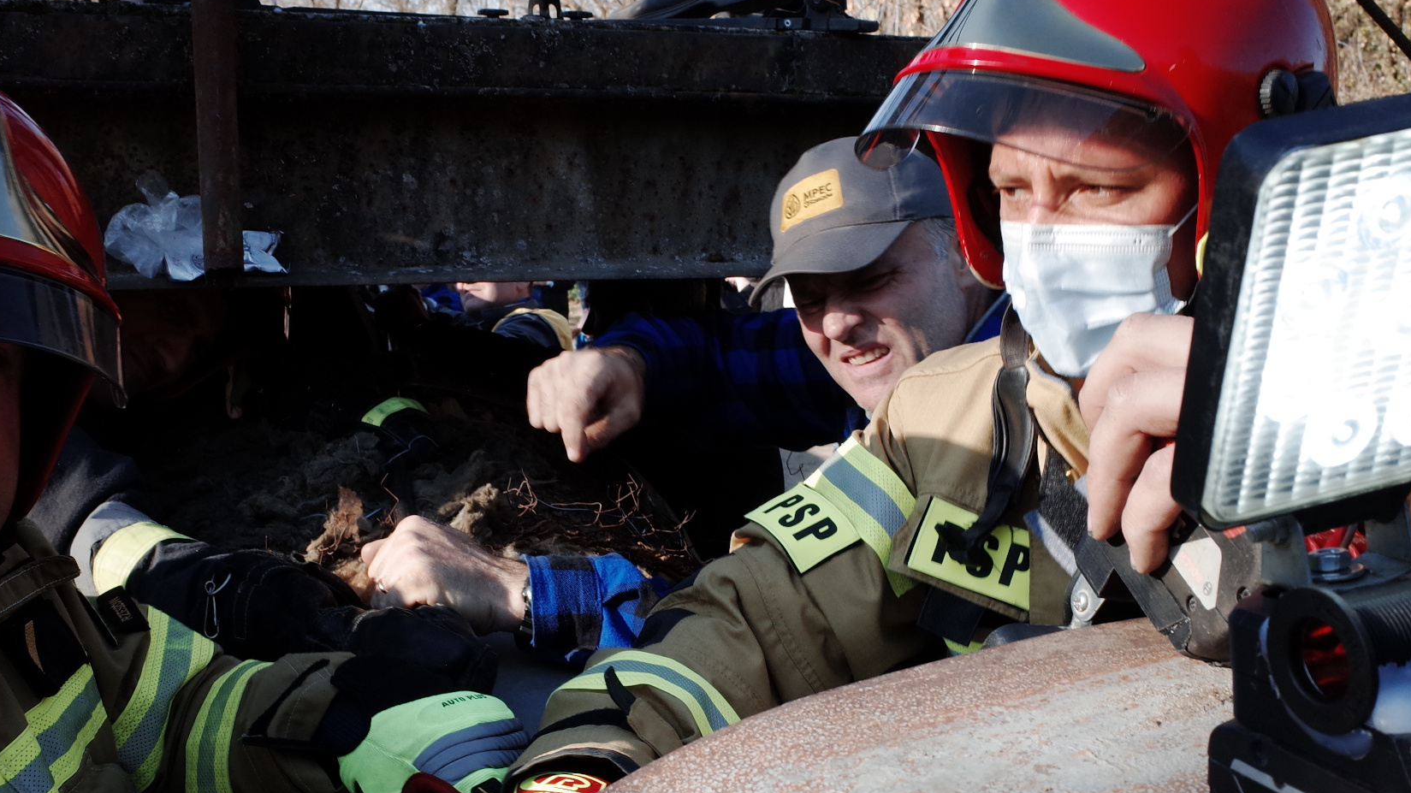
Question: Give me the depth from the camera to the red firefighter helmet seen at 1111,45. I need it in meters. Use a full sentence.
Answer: The estimated depth of the red firefighter helmet seen at 1111,45 from the camera is 0.99 m.

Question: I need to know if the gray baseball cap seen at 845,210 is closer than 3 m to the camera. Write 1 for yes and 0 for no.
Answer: 1

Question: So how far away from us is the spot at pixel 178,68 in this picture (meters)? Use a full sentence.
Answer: The spot at pixel 178,68 has a depth from the camera of 1.50 m.

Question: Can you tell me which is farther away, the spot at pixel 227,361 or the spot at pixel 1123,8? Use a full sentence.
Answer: Ranking the spot at pixel 227,361 and the spot at pixel 1123,8 by depth, the farther comes out as the spot at pixel 227,361.

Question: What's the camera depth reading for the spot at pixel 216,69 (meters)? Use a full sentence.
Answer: In camera coordinates, the spot at pixel 216,69 has a depth of 1.44 m.

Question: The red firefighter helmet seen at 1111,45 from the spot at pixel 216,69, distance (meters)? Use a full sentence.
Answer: As the crow flies, the red firefighter helmet seen at 1111,45 to the spot at pixel 216,69 is 0.79 m.

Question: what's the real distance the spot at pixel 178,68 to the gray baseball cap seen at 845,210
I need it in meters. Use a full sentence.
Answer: The spot at pixel 178,68 and the gray baseball cap seen at 845,210 sit about 0.61 m from each other.

